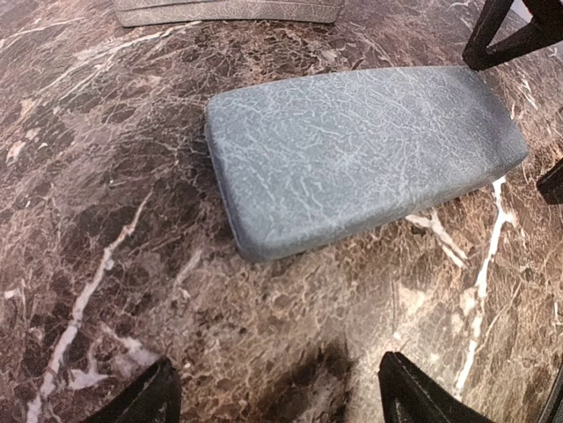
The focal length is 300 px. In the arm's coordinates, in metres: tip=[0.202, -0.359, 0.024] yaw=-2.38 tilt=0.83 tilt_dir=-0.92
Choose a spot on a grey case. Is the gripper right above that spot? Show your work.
Grey case: pixel (323, 158)
Where the gripper would land: (276, 368)
Gap right in the picture ≈ 0.013 m
Gap up in the picture ≈ 0.070 m
Picture right, in the arm's axes = (cos(yaw), sin(yaw)) = (cos(-2.38), sin(-2.38)) = (-0.724, -0.690)
Picture up, in the arm's axes = (-sin(yaw), cos(yaw)) = (0.690, -0.724)
Move = gap right · picture right + gap up · picture up = 0.013 · (-0.724, -0.690) + 0.070 · (0.690, -0.724) = (0.039, -0.060) m
New position = tip + move = (0.202, -0.359) + (0.039, -0.060) = (0.241, -0.419) m
Distance to move = √(0.039² + (-0.060)²) = 0.072 m
Lined up (within 0.02 m)? 0.072 ≥ 0.02, so no
